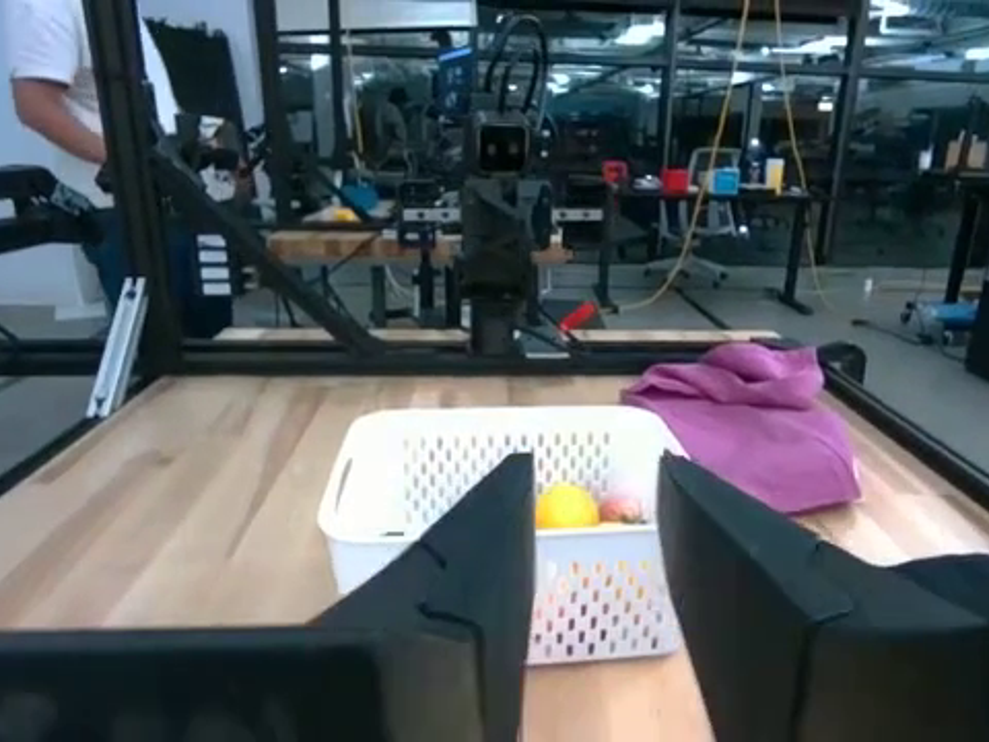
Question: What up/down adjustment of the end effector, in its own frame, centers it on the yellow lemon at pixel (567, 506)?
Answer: 16.0 cm down

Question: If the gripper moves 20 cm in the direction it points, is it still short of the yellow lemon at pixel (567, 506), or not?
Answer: yes

